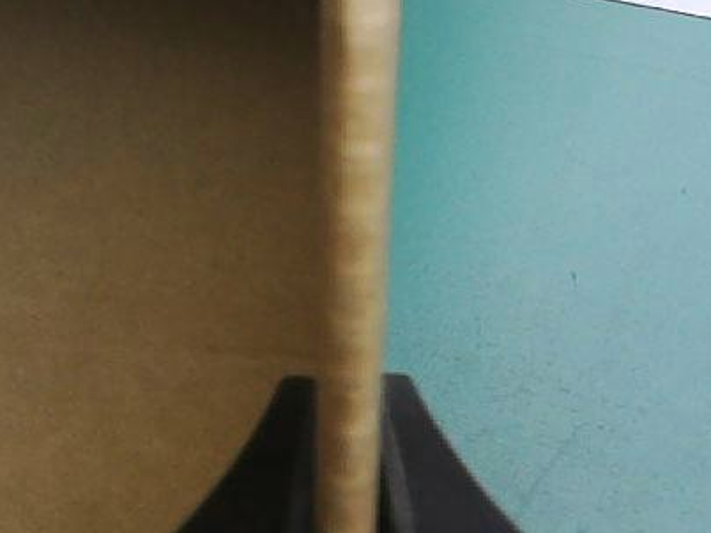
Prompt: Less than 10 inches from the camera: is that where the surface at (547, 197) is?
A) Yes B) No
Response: B

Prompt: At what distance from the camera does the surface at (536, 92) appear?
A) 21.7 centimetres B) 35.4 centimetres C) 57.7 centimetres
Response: C

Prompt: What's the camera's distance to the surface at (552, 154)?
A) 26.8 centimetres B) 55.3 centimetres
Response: B

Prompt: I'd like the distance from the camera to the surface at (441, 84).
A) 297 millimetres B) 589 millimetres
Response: B

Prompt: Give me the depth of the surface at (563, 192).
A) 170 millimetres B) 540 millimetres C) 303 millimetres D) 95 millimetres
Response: B

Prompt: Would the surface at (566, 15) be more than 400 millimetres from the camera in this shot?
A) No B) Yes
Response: B

